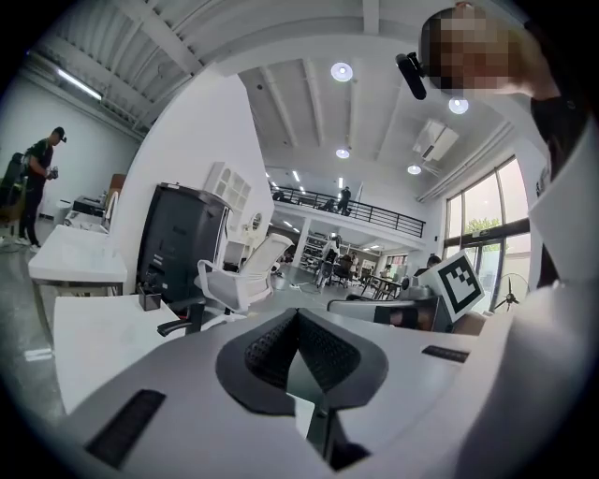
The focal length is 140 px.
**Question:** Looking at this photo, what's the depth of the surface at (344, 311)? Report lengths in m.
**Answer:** The surface at (344, 311) sits about 0.16 m away.

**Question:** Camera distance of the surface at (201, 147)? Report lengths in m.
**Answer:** I'd estimate 1.72 m.

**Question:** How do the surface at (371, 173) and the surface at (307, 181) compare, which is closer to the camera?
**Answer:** Should be the surface at (371, 173).

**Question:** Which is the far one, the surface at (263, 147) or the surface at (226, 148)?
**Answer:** The surface at (263, 147) is the farther one.

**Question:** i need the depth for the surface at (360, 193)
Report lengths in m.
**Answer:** It's roughly 5.57 m from the lens.

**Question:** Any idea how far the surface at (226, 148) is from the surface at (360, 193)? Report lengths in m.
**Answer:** Estimated: 5.27 m.

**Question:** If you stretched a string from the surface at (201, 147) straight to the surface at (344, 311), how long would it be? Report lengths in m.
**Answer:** 2.68 m

